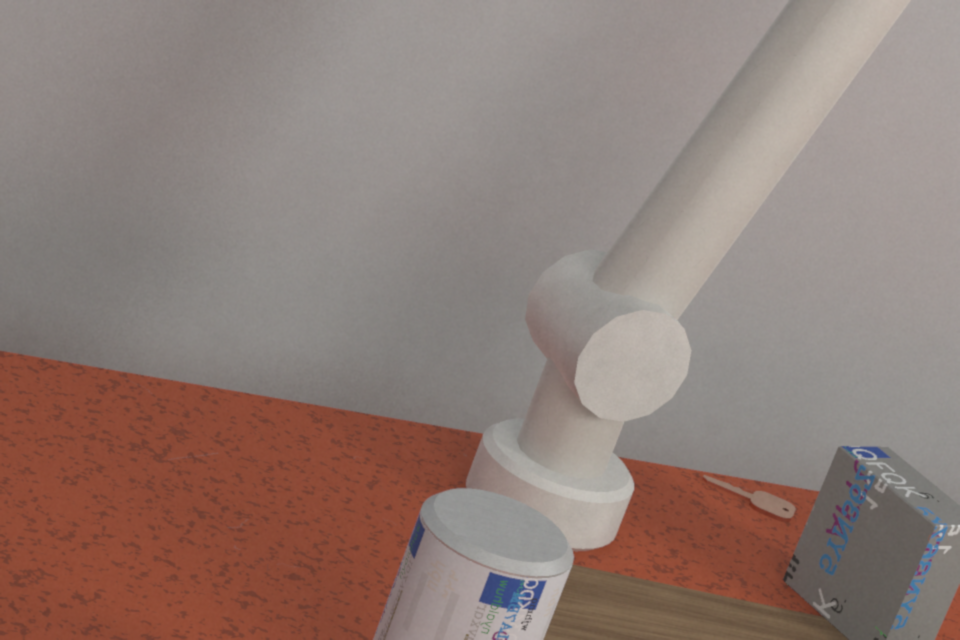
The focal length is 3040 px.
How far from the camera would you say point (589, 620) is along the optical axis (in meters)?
1.472

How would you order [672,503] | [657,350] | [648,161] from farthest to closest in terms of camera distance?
[648,161] → [672,503] → [657,350]

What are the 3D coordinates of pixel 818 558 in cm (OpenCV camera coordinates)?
(17.5, 12.3, 156.8)

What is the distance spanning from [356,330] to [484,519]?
0.529m

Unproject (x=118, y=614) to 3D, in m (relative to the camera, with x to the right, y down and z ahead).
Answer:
(-0.158, 0.129, 1.327)

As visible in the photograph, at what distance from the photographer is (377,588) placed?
1.431 meters

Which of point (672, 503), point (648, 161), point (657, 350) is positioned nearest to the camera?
point (657, 350)

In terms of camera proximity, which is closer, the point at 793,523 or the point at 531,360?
the point at 793,523

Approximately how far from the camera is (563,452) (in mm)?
1529

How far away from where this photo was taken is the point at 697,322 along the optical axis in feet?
5.998

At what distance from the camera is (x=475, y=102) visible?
171.8 centimetres

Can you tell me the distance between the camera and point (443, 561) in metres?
1.222

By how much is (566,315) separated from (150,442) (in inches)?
8.46

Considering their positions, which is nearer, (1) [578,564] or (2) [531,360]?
(1) [578,564]

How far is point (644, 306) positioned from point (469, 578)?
1.013 feet

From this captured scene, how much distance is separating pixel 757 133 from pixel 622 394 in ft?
0.479

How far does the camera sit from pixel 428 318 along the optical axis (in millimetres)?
1773

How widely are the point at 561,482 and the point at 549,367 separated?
2.29 inches

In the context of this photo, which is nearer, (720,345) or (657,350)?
(657,350)

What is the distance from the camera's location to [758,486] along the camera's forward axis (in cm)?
169.7

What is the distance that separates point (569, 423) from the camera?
152.3 cm

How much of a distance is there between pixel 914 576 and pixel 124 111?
49.8 cm

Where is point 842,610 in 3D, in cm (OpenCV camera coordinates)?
(18.5, 14.8, 155.3)
